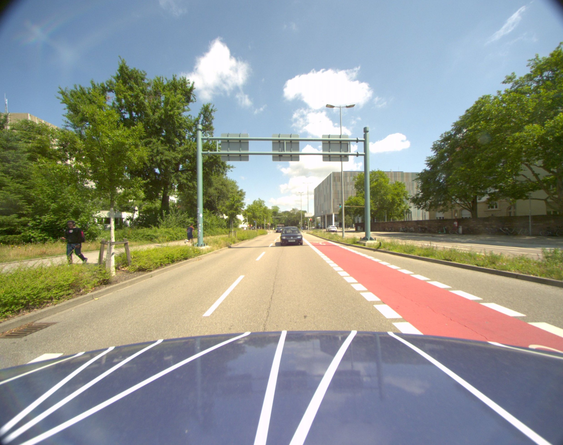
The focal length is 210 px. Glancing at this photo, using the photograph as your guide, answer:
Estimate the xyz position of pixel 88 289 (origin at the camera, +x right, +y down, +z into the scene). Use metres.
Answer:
(-4.72, 1.63, 5.06)

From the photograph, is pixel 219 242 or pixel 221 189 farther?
pixel 221 189

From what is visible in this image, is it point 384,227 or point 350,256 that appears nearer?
point 350,256

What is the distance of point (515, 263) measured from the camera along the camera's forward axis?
632cm

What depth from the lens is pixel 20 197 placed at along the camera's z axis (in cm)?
1177

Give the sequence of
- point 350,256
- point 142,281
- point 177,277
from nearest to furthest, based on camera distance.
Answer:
point 142,281
point 177,277
point 350,256

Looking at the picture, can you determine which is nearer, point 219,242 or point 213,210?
point 219,242

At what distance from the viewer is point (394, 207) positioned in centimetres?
5026

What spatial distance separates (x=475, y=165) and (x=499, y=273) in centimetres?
2403

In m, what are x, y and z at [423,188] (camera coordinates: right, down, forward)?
(19.45, -4.60, 28.16)

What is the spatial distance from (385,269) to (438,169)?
29269mm

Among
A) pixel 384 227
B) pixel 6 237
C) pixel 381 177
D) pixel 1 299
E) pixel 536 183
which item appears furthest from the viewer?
pixel 381 177

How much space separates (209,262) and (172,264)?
1607 millimetres

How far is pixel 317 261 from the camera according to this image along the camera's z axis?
9271 millimetres

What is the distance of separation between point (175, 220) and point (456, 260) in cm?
2358

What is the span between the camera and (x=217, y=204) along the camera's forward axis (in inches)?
1391

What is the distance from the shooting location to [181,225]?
23146mm

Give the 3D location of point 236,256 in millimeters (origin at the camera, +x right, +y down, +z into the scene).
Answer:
(-2581, 1957, 11688)

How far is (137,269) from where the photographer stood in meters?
6.68

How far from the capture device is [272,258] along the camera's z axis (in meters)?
10.7

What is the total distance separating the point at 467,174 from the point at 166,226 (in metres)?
32.8

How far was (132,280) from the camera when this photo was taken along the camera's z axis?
639cm

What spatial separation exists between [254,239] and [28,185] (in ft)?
60.8
